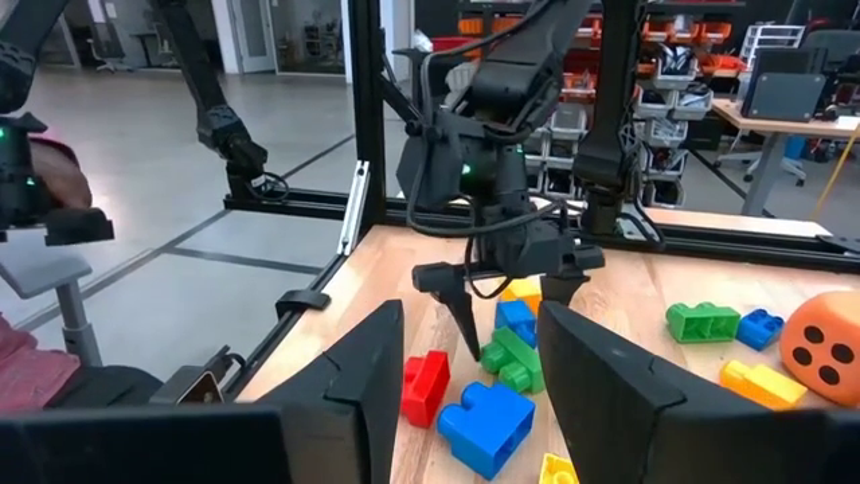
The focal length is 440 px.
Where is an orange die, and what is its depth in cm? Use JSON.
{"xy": [820, 340], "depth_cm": 39.2}
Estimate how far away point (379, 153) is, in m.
0.67
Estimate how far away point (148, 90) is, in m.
5.26
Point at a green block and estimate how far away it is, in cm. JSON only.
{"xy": [706, 323], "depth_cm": 46.1}
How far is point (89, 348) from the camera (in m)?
0.88
